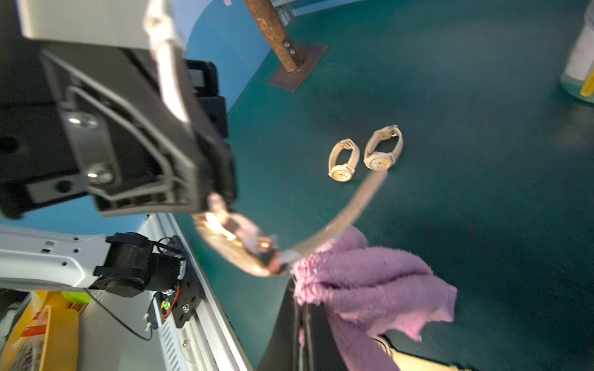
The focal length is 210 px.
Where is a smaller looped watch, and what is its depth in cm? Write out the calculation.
Pixel: (341, 173)
Edges: (336, 180), (350, 139)
Size in pixels = √((350 - 336)² + (180 - 139)²) = 43 px
True size ≈ 7.3 cm
Depth = focal length · true size / size in pixels = 210 · 7.3 / 43 = 35.7 cm
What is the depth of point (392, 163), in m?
0.302
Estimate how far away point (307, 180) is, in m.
0.391
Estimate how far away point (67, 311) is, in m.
0.590
